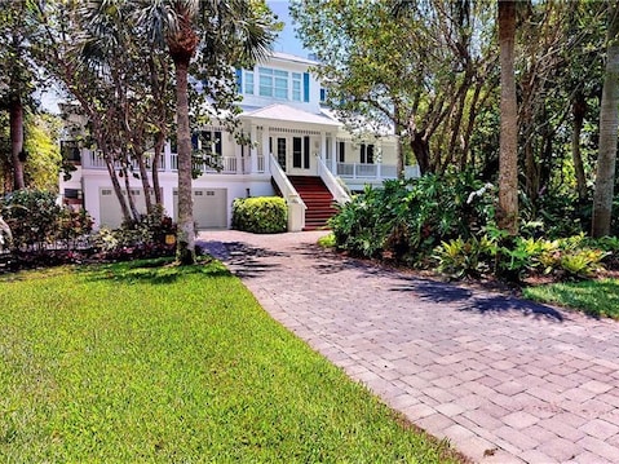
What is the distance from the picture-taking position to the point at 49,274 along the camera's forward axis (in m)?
10.5

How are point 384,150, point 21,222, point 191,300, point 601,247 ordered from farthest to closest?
point 384,150 → point 21,222 → point 601,247 → point 191,300

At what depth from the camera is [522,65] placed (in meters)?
12.4

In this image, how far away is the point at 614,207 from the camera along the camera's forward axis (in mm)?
11620

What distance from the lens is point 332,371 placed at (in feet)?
14.3

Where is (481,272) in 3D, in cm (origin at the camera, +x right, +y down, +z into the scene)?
(350, 81, 908)

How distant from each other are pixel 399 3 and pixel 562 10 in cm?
433

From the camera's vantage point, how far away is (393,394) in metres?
3.90

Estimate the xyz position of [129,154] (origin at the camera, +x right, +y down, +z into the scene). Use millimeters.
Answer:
(-6269, -2720, 16401)

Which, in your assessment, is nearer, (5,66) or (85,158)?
(5,66)

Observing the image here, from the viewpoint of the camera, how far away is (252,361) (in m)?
4.57

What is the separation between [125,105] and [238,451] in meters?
13.2

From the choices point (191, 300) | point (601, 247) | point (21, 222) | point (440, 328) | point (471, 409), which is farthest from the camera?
point (21, 222)

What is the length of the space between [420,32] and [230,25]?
212 inches

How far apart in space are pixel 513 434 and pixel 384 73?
40.1 ft

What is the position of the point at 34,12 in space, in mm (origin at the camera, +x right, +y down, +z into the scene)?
(-7166, -5742, 12369)

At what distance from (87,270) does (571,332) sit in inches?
390

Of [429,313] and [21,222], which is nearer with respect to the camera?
[429,313]

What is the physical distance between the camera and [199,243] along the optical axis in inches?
632

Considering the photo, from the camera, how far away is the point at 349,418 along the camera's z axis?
3.41 metres

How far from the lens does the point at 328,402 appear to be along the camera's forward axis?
3.67 metres

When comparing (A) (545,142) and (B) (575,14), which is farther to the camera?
(A) (545,142)

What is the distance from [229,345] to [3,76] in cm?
1333
